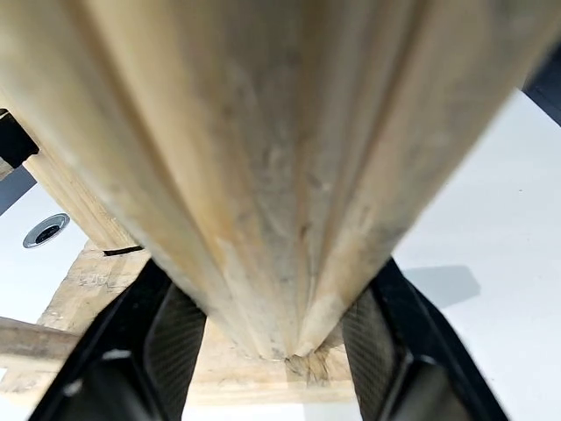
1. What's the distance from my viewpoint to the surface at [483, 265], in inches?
6.9 inches
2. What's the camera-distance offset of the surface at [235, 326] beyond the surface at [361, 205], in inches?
1.2 inches
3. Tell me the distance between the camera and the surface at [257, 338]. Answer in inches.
3.3 inches
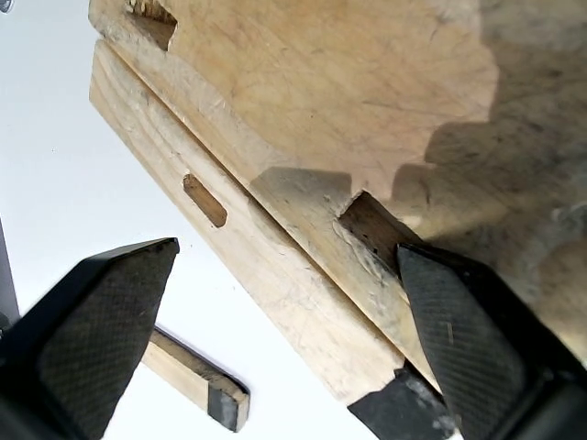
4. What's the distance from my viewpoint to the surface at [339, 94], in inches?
3.5 inches
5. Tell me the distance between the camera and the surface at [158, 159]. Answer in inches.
5.5 inches
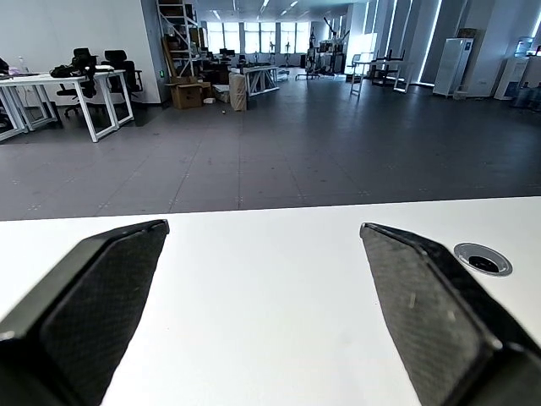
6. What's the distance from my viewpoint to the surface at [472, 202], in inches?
16.8 inches
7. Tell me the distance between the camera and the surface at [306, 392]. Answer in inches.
7.6 inches
